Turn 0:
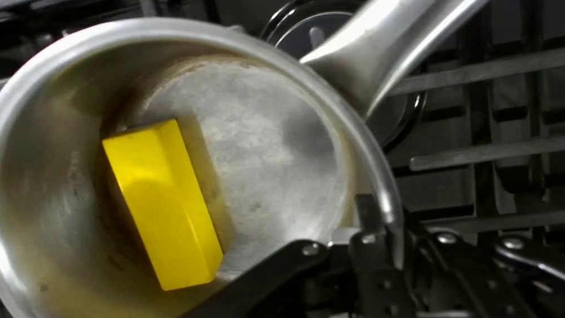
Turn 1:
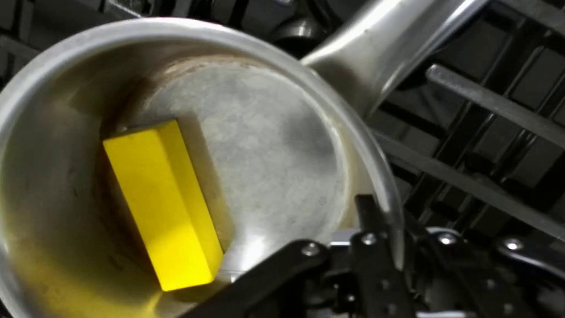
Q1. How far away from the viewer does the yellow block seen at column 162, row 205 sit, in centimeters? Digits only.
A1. 20.7

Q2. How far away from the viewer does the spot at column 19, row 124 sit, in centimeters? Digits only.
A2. 16.8

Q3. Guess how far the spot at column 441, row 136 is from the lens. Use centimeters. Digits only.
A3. 27.8

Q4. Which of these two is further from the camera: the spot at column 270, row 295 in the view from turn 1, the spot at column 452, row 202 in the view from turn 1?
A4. spot at column 452, row 202 in the view from turn 1

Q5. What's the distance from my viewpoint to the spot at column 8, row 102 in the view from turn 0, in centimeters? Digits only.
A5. 15.1

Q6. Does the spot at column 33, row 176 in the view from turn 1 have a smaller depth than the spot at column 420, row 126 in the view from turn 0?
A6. Yes

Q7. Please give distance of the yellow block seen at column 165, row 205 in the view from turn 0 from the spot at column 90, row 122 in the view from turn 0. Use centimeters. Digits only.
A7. 5.2

